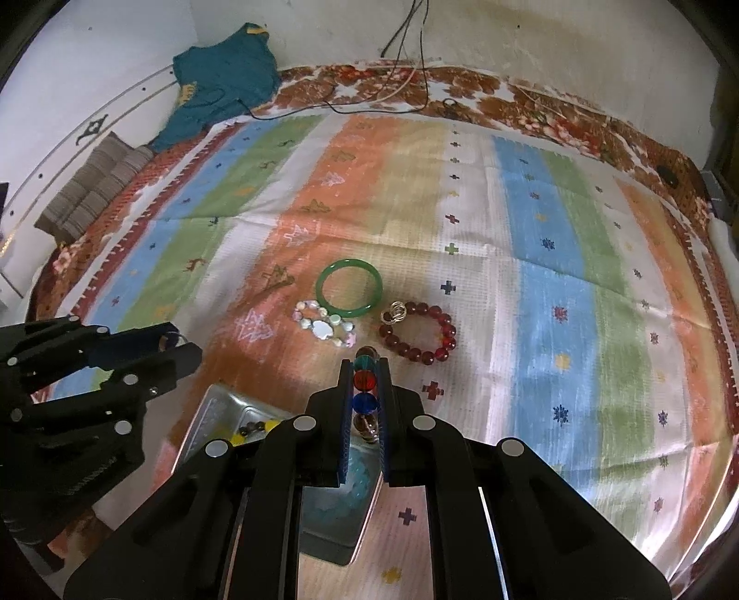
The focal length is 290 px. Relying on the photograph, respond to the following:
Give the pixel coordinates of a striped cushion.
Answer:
[93, 185]

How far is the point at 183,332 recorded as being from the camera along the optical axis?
0.276 m

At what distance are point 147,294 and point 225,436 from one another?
25.0 centimetres

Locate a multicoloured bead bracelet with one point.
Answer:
(365,381)

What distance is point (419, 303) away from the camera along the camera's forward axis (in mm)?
289

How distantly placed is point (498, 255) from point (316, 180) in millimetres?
293

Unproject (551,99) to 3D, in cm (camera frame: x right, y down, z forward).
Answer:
(55.2, -61.3, 55.7)

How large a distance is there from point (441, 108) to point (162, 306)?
721 millimetres

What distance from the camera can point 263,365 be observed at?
10.31 inches

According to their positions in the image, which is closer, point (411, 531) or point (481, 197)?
point (411, 531)

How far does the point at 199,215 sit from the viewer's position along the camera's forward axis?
0.392 metres

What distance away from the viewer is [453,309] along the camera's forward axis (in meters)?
0.284

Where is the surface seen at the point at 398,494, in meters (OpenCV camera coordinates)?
(0.024, 0.154, 0.189)

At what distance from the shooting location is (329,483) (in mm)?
62

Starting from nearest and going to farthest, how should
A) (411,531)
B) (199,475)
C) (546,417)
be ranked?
(199,475) < (411,531) < (546,417)

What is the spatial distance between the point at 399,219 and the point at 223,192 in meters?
0.311

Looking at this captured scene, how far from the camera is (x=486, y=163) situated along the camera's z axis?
1.428ft

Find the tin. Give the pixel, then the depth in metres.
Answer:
(217, 406), 0.192 metres

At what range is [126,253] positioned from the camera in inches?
14.37
